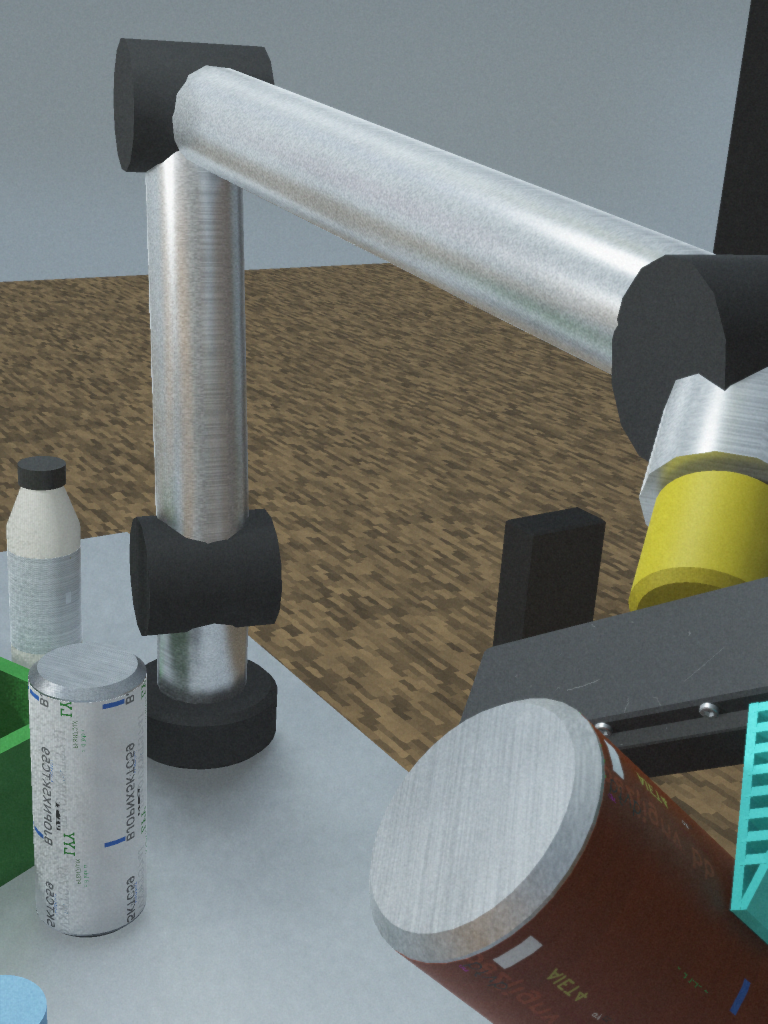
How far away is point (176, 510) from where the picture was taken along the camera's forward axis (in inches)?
29.10

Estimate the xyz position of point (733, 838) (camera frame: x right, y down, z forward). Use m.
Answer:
(0.498, 0.465, 1.866)

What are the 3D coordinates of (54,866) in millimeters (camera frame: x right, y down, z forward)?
(-153, 165, 609)

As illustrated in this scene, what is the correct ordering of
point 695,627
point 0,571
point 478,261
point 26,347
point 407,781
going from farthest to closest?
point 26,347
point 0,571
point 478,261
point 695,627
point 407,781

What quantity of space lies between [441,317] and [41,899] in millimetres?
4564

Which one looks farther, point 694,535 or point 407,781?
point 694,535

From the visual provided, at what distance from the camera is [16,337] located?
4.34 meters

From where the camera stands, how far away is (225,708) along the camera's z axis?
768 millimetres

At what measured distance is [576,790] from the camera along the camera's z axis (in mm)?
271

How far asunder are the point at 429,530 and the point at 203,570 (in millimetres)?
2201

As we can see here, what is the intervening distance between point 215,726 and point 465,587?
190.3 cm

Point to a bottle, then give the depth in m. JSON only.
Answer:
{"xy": [43, 563], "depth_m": 0.836}

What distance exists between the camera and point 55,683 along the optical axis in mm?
580

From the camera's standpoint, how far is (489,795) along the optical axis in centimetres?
28.9

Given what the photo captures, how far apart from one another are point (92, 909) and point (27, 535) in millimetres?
290

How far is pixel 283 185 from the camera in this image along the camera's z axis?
61.5 cm

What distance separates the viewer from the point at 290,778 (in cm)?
76.6

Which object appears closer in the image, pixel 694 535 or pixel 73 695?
pixel 694 535
